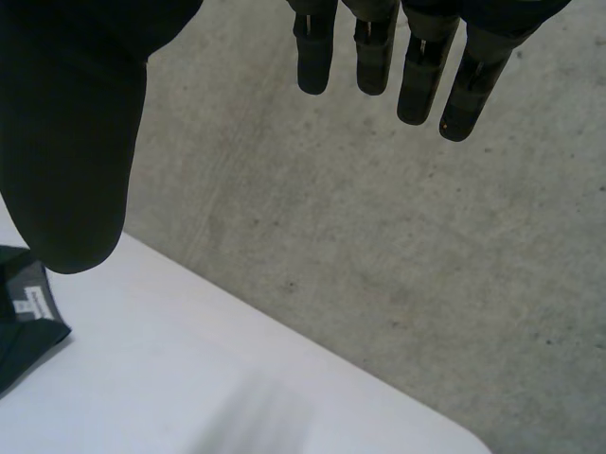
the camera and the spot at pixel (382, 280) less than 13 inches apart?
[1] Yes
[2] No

2

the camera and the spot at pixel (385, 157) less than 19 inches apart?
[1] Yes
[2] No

2

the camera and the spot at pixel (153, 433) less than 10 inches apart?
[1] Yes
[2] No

2

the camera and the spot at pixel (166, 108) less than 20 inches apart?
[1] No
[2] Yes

1

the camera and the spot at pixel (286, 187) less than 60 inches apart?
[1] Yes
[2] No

1

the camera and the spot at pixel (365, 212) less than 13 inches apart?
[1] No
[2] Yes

1

